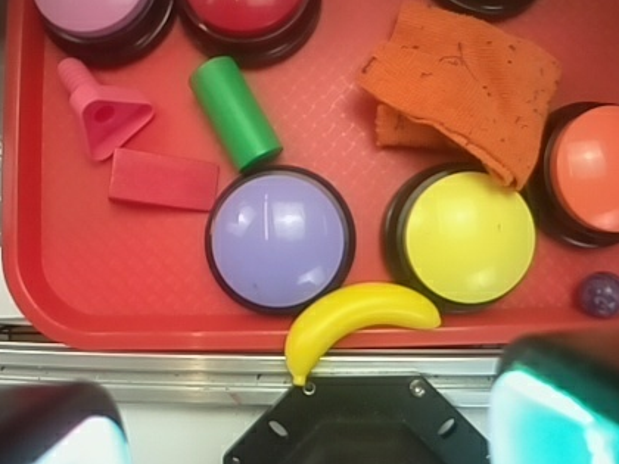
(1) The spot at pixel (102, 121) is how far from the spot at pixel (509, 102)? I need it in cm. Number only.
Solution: 23.1
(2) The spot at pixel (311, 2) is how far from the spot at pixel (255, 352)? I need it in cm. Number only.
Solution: 20.9
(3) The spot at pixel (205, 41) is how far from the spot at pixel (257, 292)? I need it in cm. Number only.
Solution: 14.9
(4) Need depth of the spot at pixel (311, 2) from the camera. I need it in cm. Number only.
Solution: 28.2
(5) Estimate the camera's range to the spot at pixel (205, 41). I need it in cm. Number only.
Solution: 28.4
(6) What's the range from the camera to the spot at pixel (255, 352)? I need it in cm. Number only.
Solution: 28.8
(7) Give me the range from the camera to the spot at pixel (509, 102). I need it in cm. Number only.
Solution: 26.9
